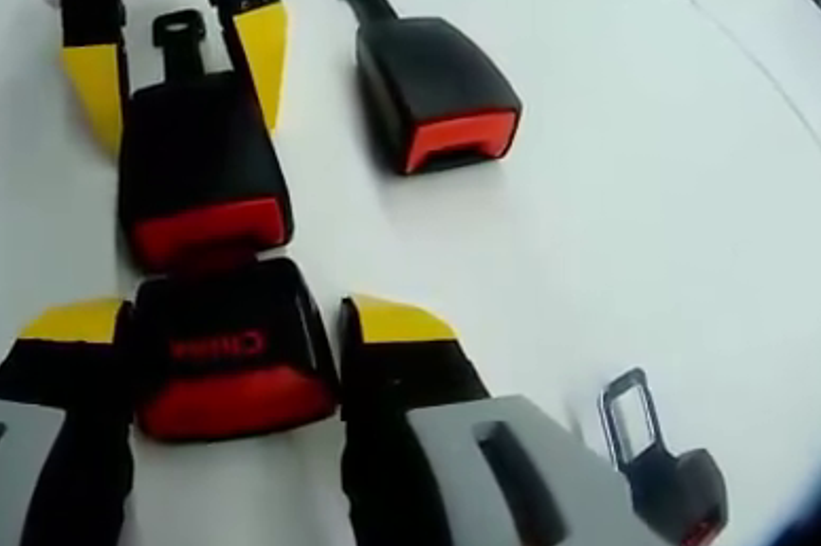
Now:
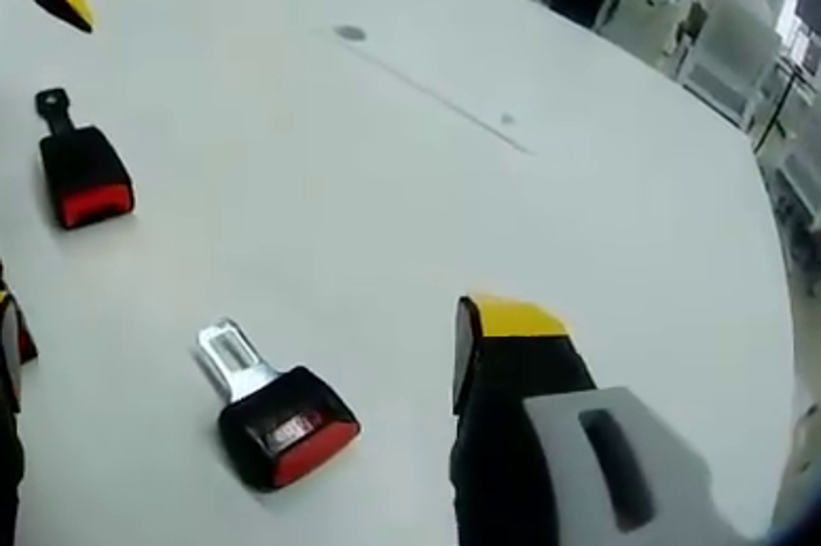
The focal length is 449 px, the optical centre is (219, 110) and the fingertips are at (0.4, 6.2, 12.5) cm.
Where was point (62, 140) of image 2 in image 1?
[390, 34]
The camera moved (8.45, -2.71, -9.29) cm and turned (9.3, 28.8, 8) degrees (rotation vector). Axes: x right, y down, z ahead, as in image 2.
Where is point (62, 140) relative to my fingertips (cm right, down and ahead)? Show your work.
Same point in image 1: (390, 34)
Lens distortion: too large to triangulate
Depth by eye ≈ 29.4 cm
Right of the camera ≈ -10.8 cm
Down from the camera ≈ 2.1 cm
Offset = (right, down, depth) − fingertips = (-10.8, 2.1, 29.4) − (0.4, 6.2, 12.5) = (-11.2, -4.1, 16.9) cm
Between the fingers? no
